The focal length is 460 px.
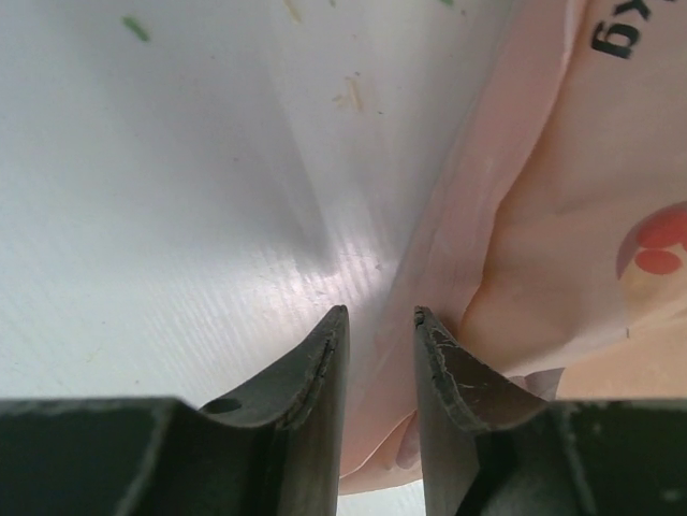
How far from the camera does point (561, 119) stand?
13.5cm

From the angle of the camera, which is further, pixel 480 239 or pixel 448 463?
pixel 480 239

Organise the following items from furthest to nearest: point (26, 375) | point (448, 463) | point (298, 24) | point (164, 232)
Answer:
point (26, 375), point (164, 232), point (298, 24), point (448, 463)

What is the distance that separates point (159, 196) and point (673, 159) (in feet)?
0.53

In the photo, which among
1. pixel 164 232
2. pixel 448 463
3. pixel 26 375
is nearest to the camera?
pixel 448 463

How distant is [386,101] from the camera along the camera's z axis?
0.435 feet

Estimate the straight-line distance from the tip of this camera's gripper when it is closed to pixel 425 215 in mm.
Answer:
36

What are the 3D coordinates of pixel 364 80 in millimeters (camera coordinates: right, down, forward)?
(6, -50, 129)

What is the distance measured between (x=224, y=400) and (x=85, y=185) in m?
0.09

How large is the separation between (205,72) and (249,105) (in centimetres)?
1.3

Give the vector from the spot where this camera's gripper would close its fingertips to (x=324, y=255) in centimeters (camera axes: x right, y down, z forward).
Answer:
(-1.8, -1.9, 0.8)

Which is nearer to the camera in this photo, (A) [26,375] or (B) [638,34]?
(B) [638,34]

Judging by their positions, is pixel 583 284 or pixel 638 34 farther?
pixel 583 284

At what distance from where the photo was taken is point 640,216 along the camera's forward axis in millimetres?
144

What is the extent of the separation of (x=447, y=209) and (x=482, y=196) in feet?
0.04

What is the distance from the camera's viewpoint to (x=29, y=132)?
0.13 m

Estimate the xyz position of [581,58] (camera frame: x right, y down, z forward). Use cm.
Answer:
(6.9, -5.8, 12.7)

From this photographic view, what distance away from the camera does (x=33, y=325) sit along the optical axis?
15.8 centimetres

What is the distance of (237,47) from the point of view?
4.80 inches

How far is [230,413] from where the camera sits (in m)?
0.07

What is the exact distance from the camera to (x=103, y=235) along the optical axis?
5.69 inches

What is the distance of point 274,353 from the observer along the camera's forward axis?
176 millimetres

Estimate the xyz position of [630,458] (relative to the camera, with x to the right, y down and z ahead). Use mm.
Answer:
(20, 14, 30)

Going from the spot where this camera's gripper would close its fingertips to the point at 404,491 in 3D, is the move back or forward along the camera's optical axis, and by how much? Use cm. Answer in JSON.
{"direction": "forward", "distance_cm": 8.6}

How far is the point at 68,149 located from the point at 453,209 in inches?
4.40

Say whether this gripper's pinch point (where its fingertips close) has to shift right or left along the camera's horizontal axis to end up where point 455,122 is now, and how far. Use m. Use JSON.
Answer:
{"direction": "right", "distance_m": 0.022}
